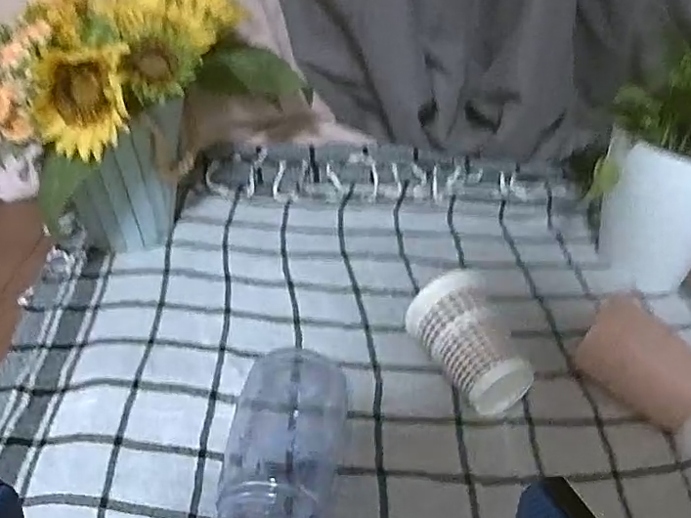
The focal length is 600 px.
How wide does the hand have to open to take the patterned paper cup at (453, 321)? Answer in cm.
5.5 cm
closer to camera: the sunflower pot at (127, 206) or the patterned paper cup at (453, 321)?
the patterned paper cup
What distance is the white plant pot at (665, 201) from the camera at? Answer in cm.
46.6 cm
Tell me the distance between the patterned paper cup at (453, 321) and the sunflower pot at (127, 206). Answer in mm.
328 mm
